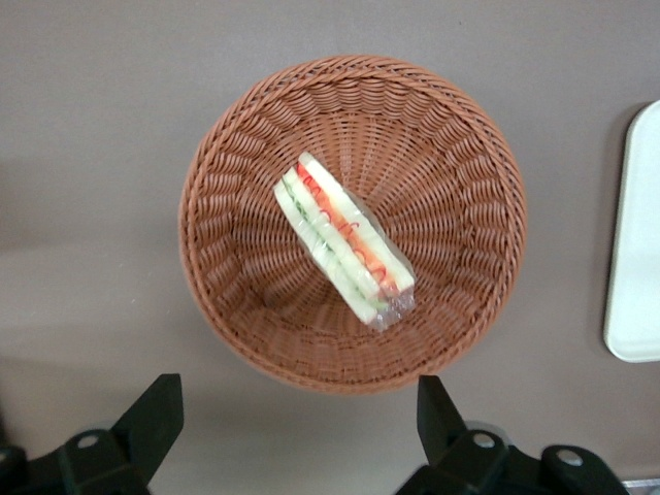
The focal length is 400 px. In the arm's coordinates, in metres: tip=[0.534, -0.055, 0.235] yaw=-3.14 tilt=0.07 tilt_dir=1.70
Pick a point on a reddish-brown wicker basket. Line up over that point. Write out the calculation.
Reddish-brown wicker basket: pixel (238, 310)
Spot straight below the gripper: (316, 249)
Error right in the picture ~ -0.073 m
Error up in the picture ~ -0.050 m
Picture right, in the arm's axes = (cos(yaw), sin(yaw)) = (cos(-3.14), sin(-3.14)) = (-1.000, -0.002)
Picture up, in the arm's axes = (-sin(yaw), cos(yaw)) = (0.002, -1.000)
Move = error right * picture right + error up * picture up = -0.073 * (-1.000, -0.002) + (-0.050) * (0.002, -1.000) = (0.073, 0.050) m
Target = tip + move = (0.534, -0.055) + (0.073, 0.050) = (0.607, -0.005) m
Length of the move = sqrt(0.073**2 + 0.050**2) = 0.088 m
Already lined up (within 0.02 m)? 0.088 >= 0.02, so no
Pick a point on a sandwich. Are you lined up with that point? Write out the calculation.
Sandwich: pixel (345, 253)
Spot straight below the gripper: (316, 249)
Error right in the picture ~ 0.023 m
Error up in the picture ~ 0.022 m
Picture right, in the arm's axes = (cos(yaw), sin(yaw)) = (cos(-3.14), sin(-3.14)) = (-1.000, -0.002)
Picture up, in the arm's axes = (-sin(yaw), cos(yaw)) = (0.002, -1.000)
Move = error right * picture right + error up * picture up = 0.023 * (-1.000, -0.002) + 0.022 * (0.002, -1.000) = (-0.023, -0.022) m
Target = tip + move = (0.534, -0.055) + (-0.023, -0.022) = (0.511, -0.077) m
Length of the move = sqrt((-0.023)**2 + (-0.022)**2) = 0.032 m
Lined up (within 0.02 m)? 0.032 >= 0.02, so no
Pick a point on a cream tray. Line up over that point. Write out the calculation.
Cream tray: pixel (638, 237)
Spot straight below the gripper: (316, 249)
Error right in the picture ~ 0.319 m
Error up in the picture ~ 0.007 m
Picture right, in the arm's axes = (cos(yaw), sin(yaw)) = (cos(-3.14), sin(-3.14)) = (-1.000, -0.002)
Picture up, in the arm's axes = (-sin(yaw), cos(yaw)) = (0.002, -1.000)
Move = error right * picture right + error up * picture up = 0.319 * (-1.000, -0.002) + 0.007 * (0.002, -1.000) = (-0.319, -0.008) m
Target = tip + move = (0.534, -0.055) + (-0.319, -0.008) = (0.215, -0.063) m
Length of the move = sqrt((-0.319)**2 + (-0.008)**2) = 0.319 m
Already lined up (within 0.02 m)? 0.319 >= 0.02, so no
